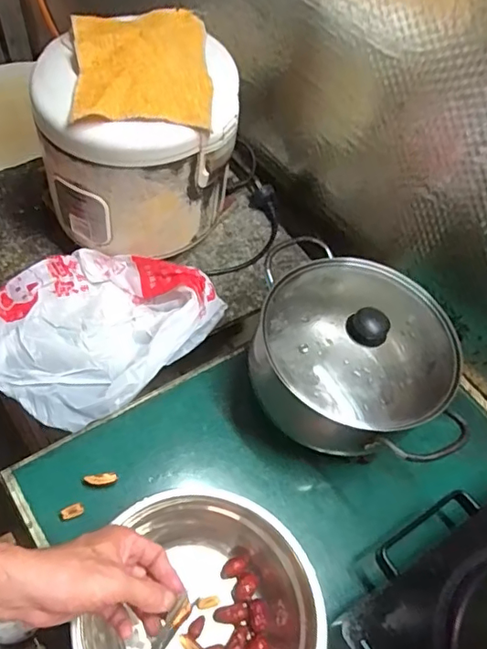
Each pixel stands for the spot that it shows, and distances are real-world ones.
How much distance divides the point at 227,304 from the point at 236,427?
20.2 centimetres

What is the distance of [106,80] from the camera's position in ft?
2.01

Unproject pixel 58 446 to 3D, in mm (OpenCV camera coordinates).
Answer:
(-228, 151, 595)

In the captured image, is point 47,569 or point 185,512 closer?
point 47,569

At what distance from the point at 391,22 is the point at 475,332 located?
1.269 feet

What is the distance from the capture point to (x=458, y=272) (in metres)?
0.74

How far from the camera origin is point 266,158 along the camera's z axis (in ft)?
3.16

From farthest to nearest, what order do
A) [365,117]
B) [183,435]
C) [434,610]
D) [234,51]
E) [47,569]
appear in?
[234,51]
[365,117]
[183,435]
[434,610]
[47,569]

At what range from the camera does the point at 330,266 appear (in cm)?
66.6

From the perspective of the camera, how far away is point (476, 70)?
24.39 inches

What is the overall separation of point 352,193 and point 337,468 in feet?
1.35

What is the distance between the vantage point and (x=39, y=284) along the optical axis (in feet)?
2.35

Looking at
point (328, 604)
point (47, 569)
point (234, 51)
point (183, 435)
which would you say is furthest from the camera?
point (234, 51)

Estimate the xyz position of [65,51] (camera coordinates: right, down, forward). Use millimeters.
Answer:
(-227, -330, 665)

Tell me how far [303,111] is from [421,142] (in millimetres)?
241

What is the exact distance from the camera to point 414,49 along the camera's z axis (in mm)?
665

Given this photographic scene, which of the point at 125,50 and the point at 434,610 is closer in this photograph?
the point at 434,610

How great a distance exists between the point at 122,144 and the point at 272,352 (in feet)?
0.97

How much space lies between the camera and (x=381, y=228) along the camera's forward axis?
2.666ft

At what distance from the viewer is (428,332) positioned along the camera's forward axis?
616 mm

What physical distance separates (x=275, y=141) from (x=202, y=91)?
311 millimetres

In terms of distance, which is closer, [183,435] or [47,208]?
[183,435]

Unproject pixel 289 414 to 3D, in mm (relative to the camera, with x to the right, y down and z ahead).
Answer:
(48, 111, 621)
